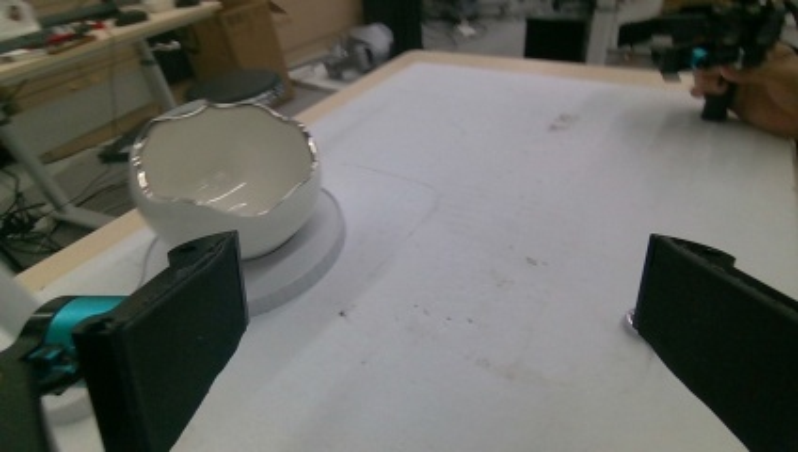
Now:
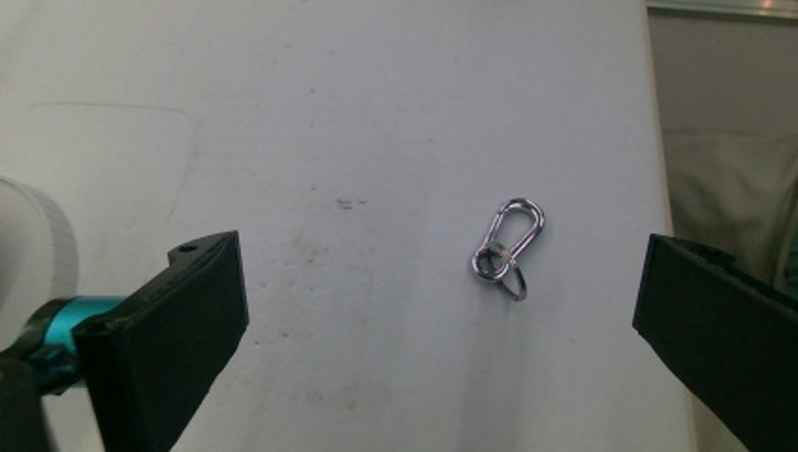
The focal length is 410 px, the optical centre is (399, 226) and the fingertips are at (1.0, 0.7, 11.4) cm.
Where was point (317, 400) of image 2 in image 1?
[484, 365]
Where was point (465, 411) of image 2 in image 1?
[603, 412]
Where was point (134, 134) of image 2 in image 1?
[397, 191]
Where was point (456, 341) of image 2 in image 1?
[603, 364]
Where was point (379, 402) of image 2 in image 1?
[532, 381]
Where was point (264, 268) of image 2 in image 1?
[466, 279]
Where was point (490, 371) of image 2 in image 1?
[629, 393]
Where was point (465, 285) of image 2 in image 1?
[617, 332]
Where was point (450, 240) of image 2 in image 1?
[610, 302]
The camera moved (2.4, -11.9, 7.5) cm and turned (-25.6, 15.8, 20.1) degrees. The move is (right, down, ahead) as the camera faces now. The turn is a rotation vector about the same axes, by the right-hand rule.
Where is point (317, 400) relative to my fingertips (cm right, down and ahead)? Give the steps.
Same point in image 1: (484, 365)
Lens distortion: small
With the camera's turn undone = (484, 365) rotated by (25.6, -15.8, -20.1) degrees = (378, 162)
Parallax in y = 162 - 400 = -238 px
Pixels from centre = 162 - 226 = -64 px
Depth = (focal length × move down - pixels from centre × move ahead) / parallax = (410 × (-11.9) - (-64) × 7.5) / (-238) = (-4879 - (-480)) / (-238) = -4399 / (-238) = 18.5 cm
Right of the camera = (x - centre x) × depth / focal length = (317 - 399) × 18.5 / 410 = -3.7 cm
Down from the camera = (y - centre y) × depth / focal length = (400 - 226) × 18.5 / 410 = 7.9 cm
From the fingertips = (right, down, depth) - fingertips = (-3.7, 7.9, 18.5) - (1.0, 0.7, 11.4) = (-4.7, 7.2, 7.1) cm
Between the fingers? no
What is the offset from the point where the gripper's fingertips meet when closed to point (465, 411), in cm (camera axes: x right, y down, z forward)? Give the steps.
Same point in image 1: (603, 412)
Lens distortion: small
With the camera's turn undone = (603, 412) rotated by (25.6, -15.8, -20.1) degrees = (482, 163)
Parallax in y = 163 - 411 = -248 px
Pixels from centre = 163 - 226 = -63 px
Depth = (focal length × move down - pixels from centre × move ahead) / parallax = (410 × (-11.9) - (-63) × 7.5) / (-248) = (-4879 - (-472.5)) / (-248) = -4406.5 / (-248) = 17.8 cm
Right of the camera = (x - centre x) × depth / focal length = (465 - 399) × 17.8 / 410 = 2.9 cm
Down from the camera = (y - centre y) × depth / focal length = (411 - 226) × 17.8 / 410 = 8.0 cm
From the fingertips = (right, down, depth) - fingertips = (2.9, 8.0, 17.8) - (1.0, 0.7, 11.4) = (1.9, 7.3, 6.4) cm
Between the fingers? no
